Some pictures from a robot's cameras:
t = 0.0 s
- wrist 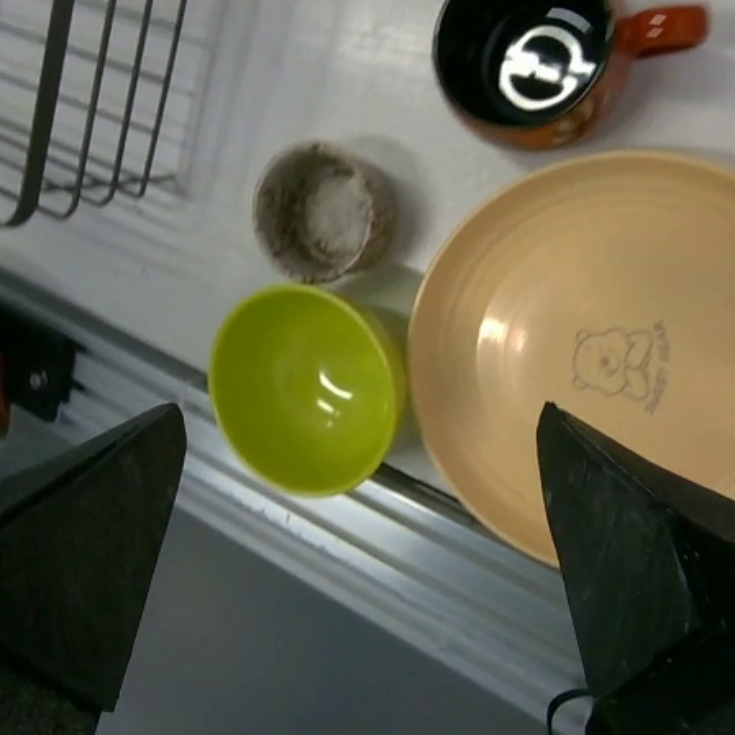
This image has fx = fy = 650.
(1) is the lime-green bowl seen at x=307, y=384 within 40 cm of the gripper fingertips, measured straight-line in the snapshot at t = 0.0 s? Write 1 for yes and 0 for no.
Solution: 1
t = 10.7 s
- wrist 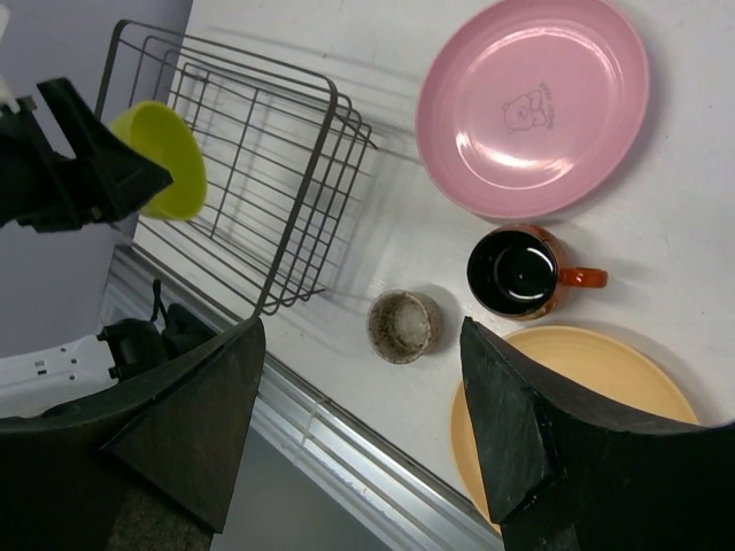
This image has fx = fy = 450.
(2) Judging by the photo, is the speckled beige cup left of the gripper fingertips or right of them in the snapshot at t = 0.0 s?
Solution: left
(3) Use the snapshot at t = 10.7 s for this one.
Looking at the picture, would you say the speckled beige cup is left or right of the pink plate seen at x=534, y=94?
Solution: left
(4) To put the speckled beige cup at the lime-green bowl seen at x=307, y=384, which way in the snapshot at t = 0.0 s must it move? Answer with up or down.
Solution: down
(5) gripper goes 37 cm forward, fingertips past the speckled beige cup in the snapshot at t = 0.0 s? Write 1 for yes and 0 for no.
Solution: 1
